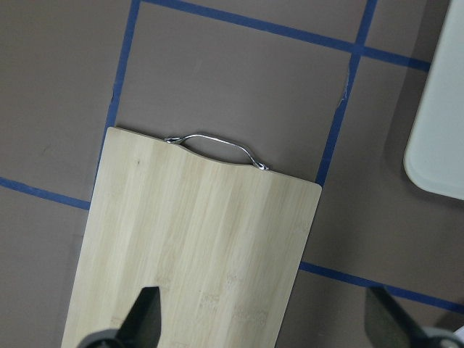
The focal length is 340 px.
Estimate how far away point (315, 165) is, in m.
0.364
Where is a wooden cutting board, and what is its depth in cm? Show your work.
Position in the image: (206, 230)
Opposite edges: (84, 236), (292, 283)
Size in the image = sqrt((292 - 84)**2 + (283 - 236)**2) = 213 px
Physical size ~ 24.0 cm
Distance = focal length * physical size / size in the image = 340 * 24.0 / 213 = 38.3 cm
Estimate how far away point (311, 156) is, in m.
0.364
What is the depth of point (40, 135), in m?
0.389
